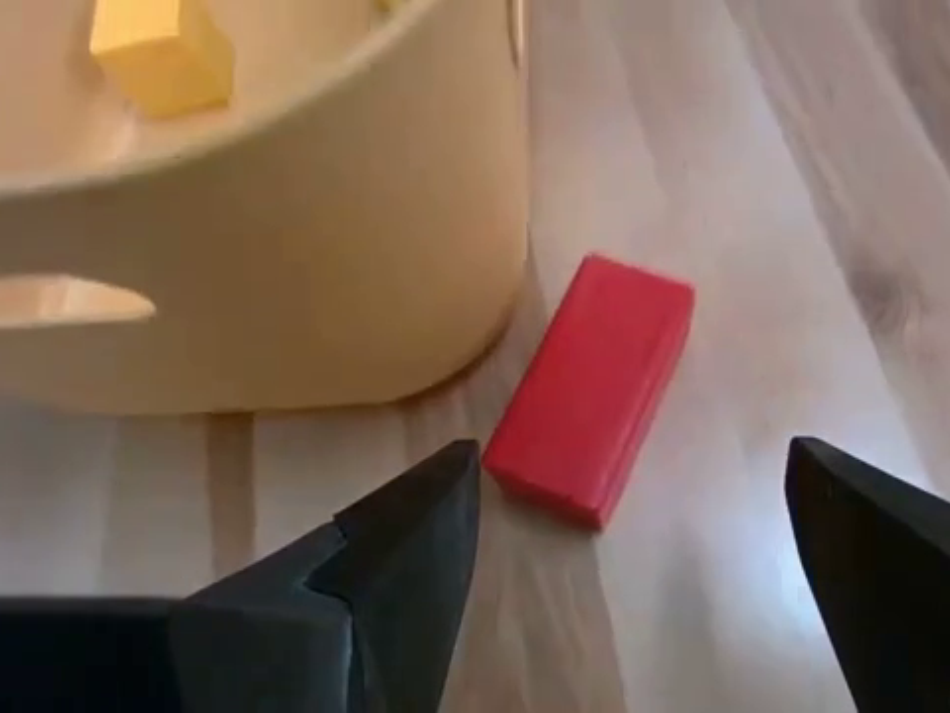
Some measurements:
Imagine someone sliding the yellow block seen at column 161, row 50 over to the red block seen at column 570, row 432. Right or left, in the image?
Answer:
right
Considering only the image's vertical axis, to reach the red block seen at column 570, row 432, which way does the yellow block seen at column 161, row 50 need to move?
Answer:
down
Would the fingertips end up beyond the red block seen at column 570, row 432 if the gripper moved forward exactly 5.5 centimetres?
Answer:
yes
If the gripper were moved 6.4 centimetres forward, would its fingertips stop short of the yellow block seen at column 161, row 50?
Answer:
yes
